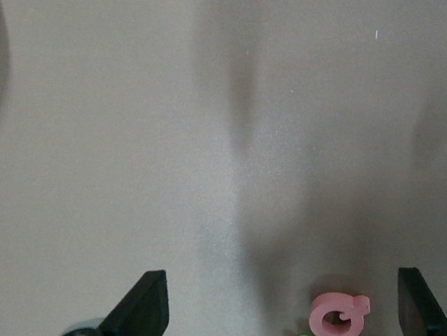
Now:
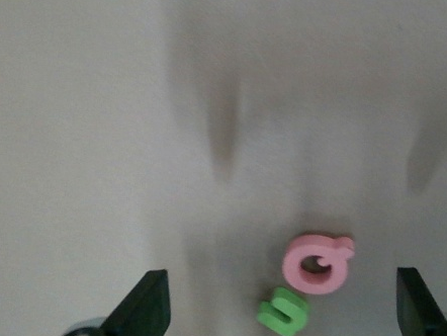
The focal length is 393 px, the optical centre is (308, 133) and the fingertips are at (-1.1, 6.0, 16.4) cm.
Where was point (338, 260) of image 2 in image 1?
[356, 315]
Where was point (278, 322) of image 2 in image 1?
out of view
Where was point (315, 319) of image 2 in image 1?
out of view
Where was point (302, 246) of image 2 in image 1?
[327, 303]
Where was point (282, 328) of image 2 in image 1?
out of view
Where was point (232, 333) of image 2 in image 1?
out of view
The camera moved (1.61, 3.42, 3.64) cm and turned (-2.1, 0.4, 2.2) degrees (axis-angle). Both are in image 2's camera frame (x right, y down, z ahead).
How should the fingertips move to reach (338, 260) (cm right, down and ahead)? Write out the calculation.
Same point in image 1: (356, 315)
Lens distortion: small
Without the rotation = (356, 315) rotated by (2.1, -0.4, -2.2) degrees = (359, 296)
Shift in y = 296 - 260 = 36 px
Pixels from centre = 296 - 133 = 163 px
Depth = (focal length * move down - pixels from centre * move ahead) / shift = (393 * 3.42 - 163 * 3.64) / 36 = (1344.06 - 593.32) / 36 = 750.74 / 36 = 20.9 cm
Right of the camera = (x - centre x) * depth / focal length = (338 - 308) * 20.9 / 393 = 1.6 cm
Down from the camera = (y - centre y) * depth / focal length = (260 - 133) * 20.9 / 393 = 6.8 cm
From the fingertips = (right, down, depth) - fingertips = (1.6, 6.8, 20.9) - (-1.1, 6.0, 16.4) = (2.7, 0.8, 4.5) cm
Between the fingers? no
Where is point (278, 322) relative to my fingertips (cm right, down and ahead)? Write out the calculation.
Same point in image 1: out of view, so can't triangulate
Depth by eye ~ 22.1 cm
Right of the camera = (x - centre x) * depth / focal length = (278 - 308) * 22.1 / 393 = -1.7 cm
Down from the camera = (y - centre y) * depth / focal length = (322 - 133) * 22.1 / 393 = 10.6 cm
From the fingertips = (right, down, depth) - fingertips = (-1.7, 10.6, 22.1) - (-1.1, 6.0, 16.4) = (-0.6, 4.6, 5.7) cm
Between the fingers? no
